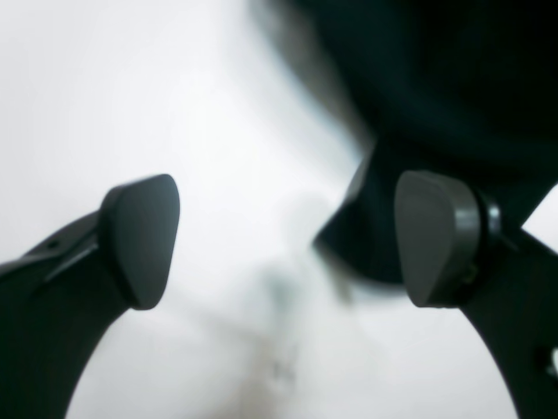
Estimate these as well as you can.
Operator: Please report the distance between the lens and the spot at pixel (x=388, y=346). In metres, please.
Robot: 0.158 m
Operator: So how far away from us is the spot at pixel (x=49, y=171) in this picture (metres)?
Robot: 0.208 m
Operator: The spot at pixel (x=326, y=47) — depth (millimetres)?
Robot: 191 mm
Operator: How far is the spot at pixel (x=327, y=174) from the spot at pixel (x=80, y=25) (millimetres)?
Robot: 213 mm
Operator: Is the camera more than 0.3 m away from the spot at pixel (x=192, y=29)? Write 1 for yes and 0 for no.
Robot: 0
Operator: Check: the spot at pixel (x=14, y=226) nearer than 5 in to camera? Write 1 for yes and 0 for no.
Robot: 0
